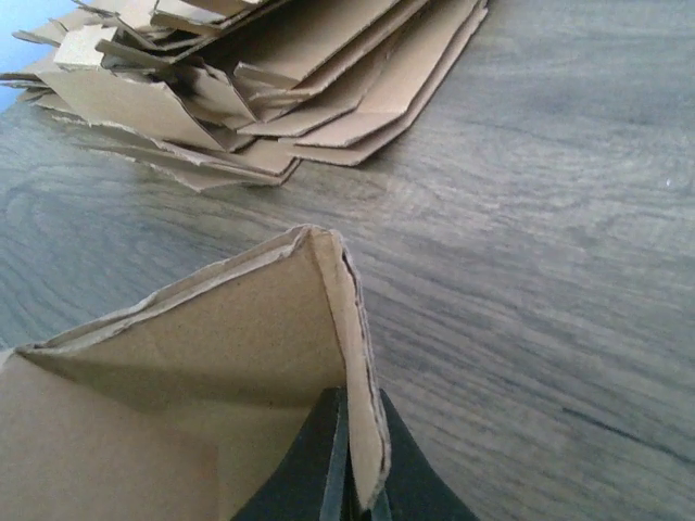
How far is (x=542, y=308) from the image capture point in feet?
0.572

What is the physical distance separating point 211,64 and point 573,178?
27.3cm

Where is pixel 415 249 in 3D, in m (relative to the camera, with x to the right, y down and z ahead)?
(0.035, -0.006, 0.212)

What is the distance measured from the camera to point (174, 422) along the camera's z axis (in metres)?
0.139

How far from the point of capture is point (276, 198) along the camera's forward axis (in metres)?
0.269

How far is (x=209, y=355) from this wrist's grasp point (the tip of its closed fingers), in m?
0.047

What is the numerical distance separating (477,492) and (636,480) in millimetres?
49

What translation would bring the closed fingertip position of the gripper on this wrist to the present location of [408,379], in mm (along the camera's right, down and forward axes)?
(25, 15, 80)

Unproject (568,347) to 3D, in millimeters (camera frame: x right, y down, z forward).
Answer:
(86, 34, 162)

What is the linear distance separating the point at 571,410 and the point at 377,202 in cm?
13.9

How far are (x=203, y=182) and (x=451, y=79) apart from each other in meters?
0.177

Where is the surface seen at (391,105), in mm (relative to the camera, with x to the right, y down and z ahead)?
(30, -99, 272)

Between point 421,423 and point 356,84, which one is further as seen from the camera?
point 356,84

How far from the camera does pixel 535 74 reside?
261 mm

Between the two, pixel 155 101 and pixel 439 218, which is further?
pixel 155 101

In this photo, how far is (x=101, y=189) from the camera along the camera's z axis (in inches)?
13.61

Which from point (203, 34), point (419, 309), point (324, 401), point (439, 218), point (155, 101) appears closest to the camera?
point (324, 401)

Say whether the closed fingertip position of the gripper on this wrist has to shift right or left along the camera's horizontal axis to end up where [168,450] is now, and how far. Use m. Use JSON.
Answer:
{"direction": "left", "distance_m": 0.060}

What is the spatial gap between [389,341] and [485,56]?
215mm

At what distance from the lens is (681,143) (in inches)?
7.84

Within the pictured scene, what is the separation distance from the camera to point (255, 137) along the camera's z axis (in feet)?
0.968

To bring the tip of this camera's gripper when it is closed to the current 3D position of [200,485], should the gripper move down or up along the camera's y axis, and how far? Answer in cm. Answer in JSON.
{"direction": "down", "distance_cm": 4.4}

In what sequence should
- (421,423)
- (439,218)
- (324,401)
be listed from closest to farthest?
(324,401) → (421,423) → (439,218)

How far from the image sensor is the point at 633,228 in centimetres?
18.2

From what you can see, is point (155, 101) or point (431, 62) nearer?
point (155, 101)

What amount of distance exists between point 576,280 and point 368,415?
0.141 meters

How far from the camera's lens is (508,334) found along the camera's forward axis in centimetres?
17.3
